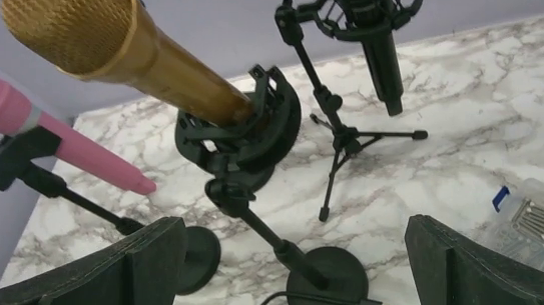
On which side of the pink microphone at pixel (13, 115), left or right as the camera sees it, should a brace go so it doesn't tip when the gripper pushes it sideways?
A. left
B. right
-> A. left
Drag the pink microphone at pixel (13, 115) horizontally toward the nearest side edge of the frame. Which of its sides is at the back, right or left?
A. right
B. left
-> A. right
